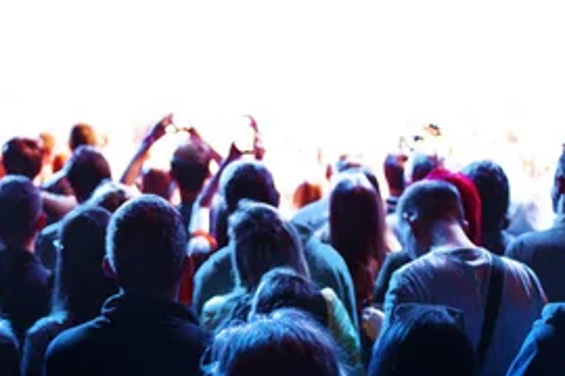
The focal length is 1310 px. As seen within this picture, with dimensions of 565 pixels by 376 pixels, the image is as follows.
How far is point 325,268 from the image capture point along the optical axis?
433 centimetres

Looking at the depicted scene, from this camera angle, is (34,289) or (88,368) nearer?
(88,368)

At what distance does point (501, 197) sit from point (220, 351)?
3103 mm

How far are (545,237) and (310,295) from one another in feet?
5.22

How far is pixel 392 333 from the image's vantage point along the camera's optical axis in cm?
274

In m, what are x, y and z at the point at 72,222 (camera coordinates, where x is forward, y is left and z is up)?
(3.94, 0.63, -0.10)

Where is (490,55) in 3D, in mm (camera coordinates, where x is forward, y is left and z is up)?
(19288, -3018, 1921)

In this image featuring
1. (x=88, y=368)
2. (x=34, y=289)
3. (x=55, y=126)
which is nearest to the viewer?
(x=88, y=368)

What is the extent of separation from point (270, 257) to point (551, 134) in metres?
14.1

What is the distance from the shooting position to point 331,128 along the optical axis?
17.0 m

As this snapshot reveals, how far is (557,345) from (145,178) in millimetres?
3296

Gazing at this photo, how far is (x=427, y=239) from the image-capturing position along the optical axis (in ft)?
13.7

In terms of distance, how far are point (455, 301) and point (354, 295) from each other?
2.49ft

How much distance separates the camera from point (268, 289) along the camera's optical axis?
3.38 metres

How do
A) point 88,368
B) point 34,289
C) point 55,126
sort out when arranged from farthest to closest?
point 55,126 > point 34,289 > point 88,368

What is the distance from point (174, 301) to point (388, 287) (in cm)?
112

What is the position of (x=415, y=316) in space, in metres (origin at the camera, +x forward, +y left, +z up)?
(2.74, -0.28, -0.27)

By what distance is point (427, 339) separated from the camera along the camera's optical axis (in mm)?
2691

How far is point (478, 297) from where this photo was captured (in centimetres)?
395

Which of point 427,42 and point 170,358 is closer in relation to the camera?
point 170,358

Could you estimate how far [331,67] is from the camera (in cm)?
1942

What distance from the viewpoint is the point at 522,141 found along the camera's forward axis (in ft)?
52.5
